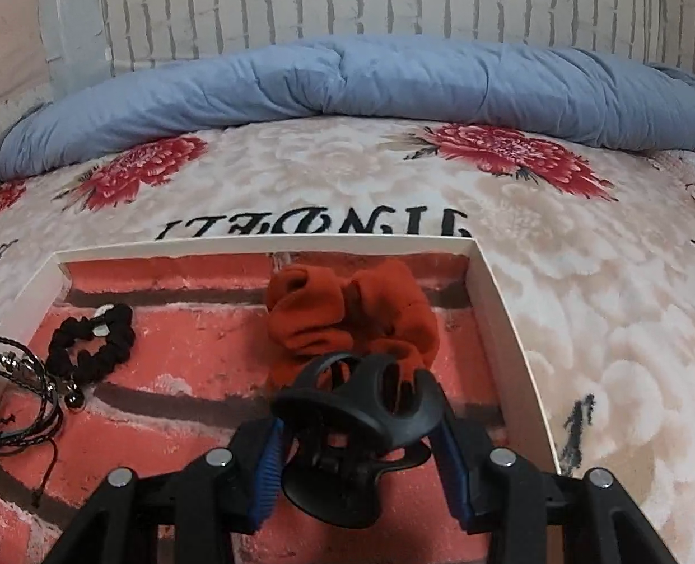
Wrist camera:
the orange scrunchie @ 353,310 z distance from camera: 16 centimeters
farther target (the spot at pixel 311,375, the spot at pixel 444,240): the spot at pixel 444,240
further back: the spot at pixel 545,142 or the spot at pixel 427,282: the spot at pixel 545,142
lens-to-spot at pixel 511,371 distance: 14 centimeters
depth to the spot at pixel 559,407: 15 centimeters
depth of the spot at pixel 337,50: 52 centimeters
